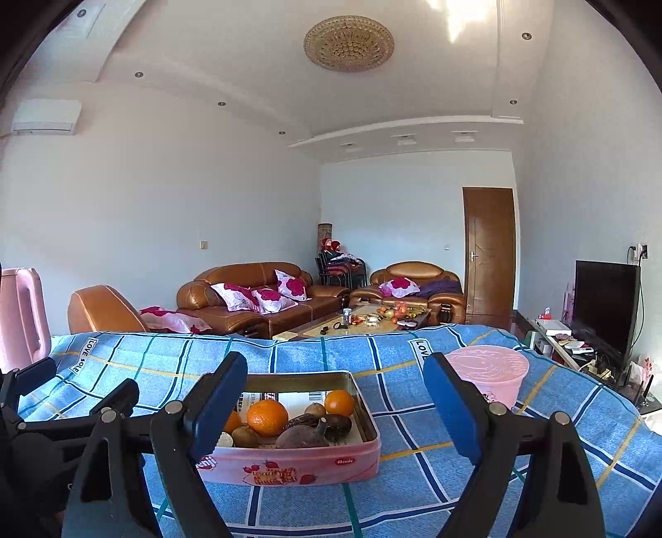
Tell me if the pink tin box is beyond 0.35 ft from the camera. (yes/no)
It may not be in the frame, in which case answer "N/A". Yes.
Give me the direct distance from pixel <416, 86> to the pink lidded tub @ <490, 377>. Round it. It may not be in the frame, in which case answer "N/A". 11 ft.
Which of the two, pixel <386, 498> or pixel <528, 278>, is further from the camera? Pixel <528, 278>.
